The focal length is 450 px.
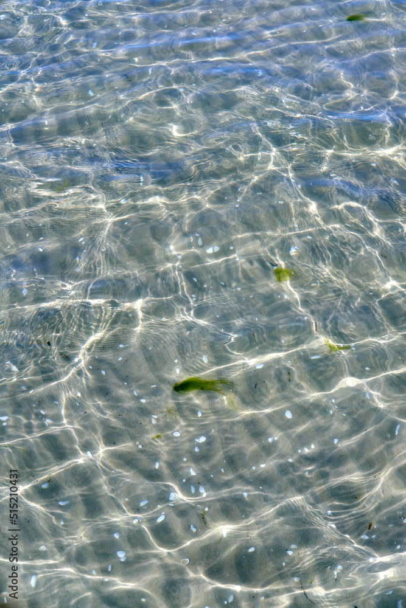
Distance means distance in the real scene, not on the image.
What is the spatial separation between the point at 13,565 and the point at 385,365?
3.20 m

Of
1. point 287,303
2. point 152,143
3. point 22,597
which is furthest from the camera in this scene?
point 152,143

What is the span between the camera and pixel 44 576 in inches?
117

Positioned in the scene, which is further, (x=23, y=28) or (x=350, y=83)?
(x=23, y=28)

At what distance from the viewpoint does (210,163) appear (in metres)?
5.51

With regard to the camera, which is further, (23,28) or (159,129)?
(23,28)

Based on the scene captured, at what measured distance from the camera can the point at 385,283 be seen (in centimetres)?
438

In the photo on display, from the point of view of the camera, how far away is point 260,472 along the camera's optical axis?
3389 millimetres

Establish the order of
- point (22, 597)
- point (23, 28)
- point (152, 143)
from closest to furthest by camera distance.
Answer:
1. point (22, 597)
2. point (152, 143)
3. point (23, 28)

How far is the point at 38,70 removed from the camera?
6.98m

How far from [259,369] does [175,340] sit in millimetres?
792

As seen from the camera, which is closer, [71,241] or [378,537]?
[378,537]

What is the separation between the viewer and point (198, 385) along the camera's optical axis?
3.80 metres

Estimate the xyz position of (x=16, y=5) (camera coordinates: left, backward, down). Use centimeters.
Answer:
(340, -820, -543)

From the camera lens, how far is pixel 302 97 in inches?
249

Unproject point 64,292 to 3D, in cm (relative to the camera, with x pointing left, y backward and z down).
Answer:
(136, -440, -11)

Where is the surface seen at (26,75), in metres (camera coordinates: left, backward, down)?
(2.71, -6.91, -3.52)

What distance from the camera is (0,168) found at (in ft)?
18.3

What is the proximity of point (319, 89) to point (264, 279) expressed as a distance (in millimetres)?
3604

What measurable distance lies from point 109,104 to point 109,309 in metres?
3.61

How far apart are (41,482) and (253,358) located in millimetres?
1947

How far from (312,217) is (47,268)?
9.35 ft

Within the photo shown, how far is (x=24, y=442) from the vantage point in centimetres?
351
